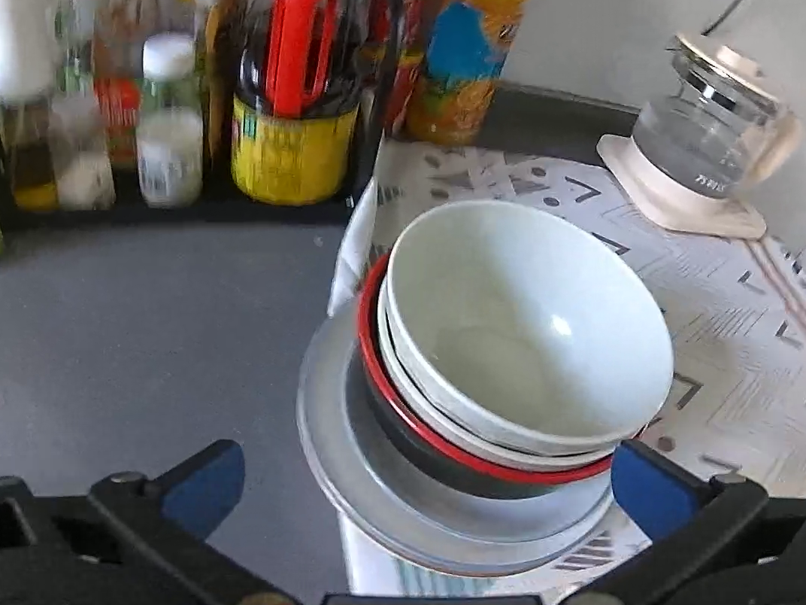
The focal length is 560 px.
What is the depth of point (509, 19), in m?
0.489
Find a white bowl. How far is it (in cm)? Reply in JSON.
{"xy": [521, 326], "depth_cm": 34.2}
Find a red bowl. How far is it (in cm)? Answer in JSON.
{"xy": [367, 305], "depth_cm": 27.7}
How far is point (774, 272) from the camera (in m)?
0.643
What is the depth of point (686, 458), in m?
0.410
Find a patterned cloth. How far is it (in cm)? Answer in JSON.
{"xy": [772, 380], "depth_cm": 50.0}
